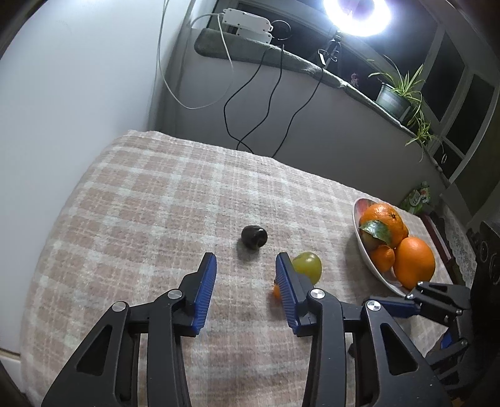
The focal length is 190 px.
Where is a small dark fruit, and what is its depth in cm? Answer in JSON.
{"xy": [254, 236], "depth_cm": 17.5}
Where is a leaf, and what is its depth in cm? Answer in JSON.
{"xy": [375, 228], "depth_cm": 20.3}
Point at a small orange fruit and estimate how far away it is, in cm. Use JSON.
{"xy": [381, 256], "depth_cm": 19.1}
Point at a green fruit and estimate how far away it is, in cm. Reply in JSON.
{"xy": [306, 263], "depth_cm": 16.5}
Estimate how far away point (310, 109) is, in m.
0.490
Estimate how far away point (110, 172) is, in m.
0.183
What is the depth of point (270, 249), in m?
0.192
